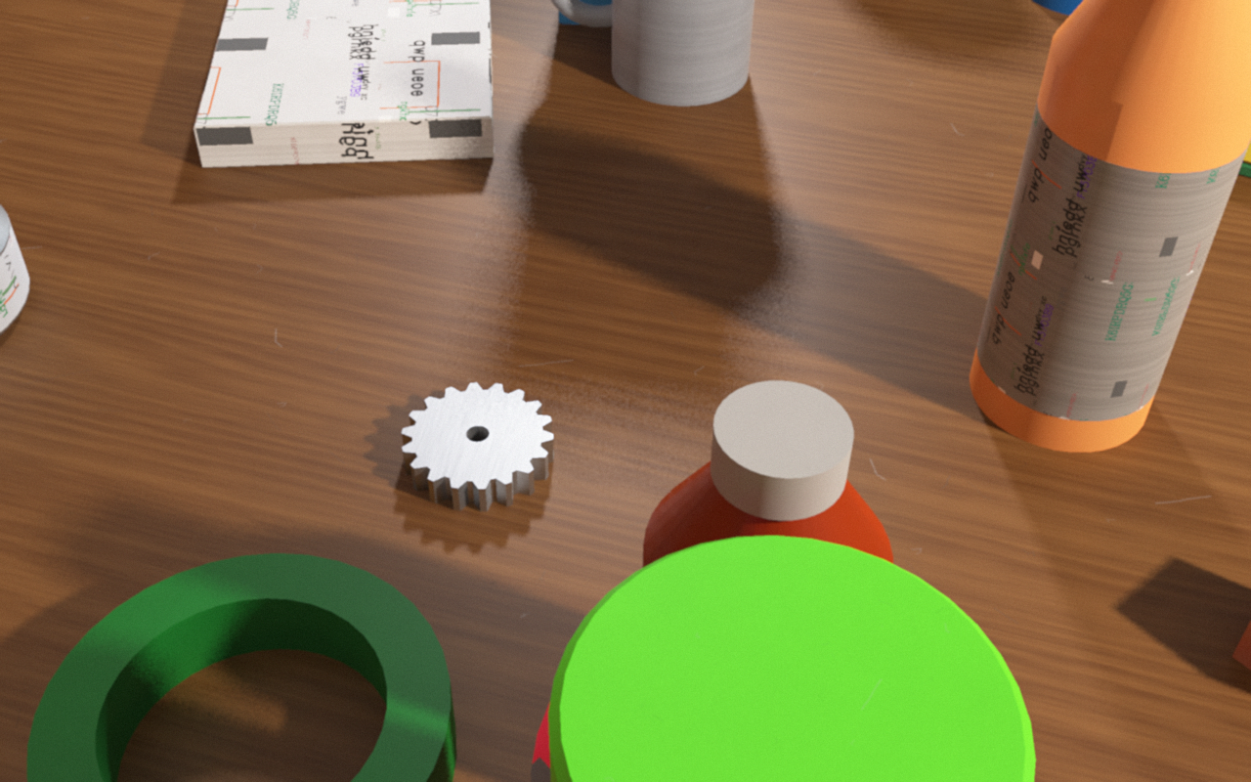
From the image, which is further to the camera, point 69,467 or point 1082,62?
point 69,467

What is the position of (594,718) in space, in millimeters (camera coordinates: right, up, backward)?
(-5, -54, -227)

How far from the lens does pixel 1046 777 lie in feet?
1.256

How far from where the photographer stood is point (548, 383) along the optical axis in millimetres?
499

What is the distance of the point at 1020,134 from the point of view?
626mm

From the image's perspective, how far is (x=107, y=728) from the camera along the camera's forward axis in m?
0.372

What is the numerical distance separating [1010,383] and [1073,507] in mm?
47

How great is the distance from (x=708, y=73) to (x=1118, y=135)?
0.876 feet

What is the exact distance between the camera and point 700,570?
0.250 metres

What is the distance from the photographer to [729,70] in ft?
2.090

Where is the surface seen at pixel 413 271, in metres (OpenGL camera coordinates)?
(-0.084, 0.047, -0.546)

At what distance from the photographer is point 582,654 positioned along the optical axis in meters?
0.236

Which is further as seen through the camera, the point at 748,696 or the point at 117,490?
the point at 117,490

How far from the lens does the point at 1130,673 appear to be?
409mm

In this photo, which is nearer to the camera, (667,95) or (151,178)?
(151,178)

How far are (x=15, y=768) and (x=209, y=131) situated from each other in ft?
0.972

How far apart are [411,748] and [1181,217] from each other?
26.9 cm
